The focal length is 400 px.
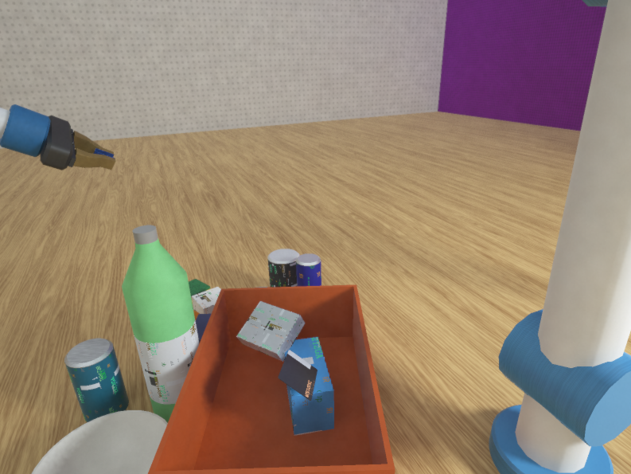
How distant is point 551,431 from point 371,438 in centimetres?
22.2

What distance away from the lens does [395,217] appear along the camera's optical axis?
1.418 m

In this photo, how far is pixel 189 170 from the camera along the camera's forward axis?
2.151 meters

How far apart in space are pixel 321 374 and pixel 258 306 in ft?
0.575

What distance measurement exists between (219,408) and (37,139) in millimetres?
481

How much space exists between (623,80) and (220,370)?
68.4 centimetres

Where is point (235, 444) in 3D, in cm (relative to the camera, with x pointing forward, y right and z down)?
(58.4, -11.8, 30.4)

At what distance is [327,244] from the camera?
48.34 inches

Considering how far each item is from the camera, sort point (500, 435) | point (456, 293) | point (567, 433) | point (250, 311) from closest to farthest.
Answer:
1. point (567, 433)
2. point (500, 435)
3. point (250, 311)
4. point (456, 293)

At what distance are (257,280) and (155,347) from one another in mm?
477

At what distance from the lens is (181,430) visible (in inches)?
19.95

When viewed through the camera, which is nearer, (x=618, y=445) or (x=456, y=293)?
(x=618, y=445)

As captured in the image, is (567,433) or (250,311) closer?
(567,433)

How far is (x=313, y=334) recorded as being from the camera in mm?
801

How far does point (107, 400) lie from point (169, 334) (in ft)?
0.547

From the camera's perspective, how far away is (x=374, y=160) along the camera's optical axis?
225.7cm

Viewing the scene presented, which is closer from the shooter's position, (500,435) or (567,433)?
(567,433)

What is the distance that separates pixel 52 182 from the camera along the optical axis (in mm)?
2013

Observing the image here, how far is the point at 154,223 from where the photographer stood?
4.705 ft

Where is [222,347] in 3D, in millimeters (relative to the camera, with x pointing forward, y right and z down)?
(732, -171, 204)

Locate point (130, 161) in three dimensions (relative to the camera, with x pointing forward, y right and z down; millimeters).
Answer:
(2416, -1124, -458)

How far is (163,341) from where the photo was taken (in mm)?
564

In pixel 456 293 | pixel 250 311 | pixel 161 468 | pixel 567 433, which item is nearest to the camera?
pixel 161 468
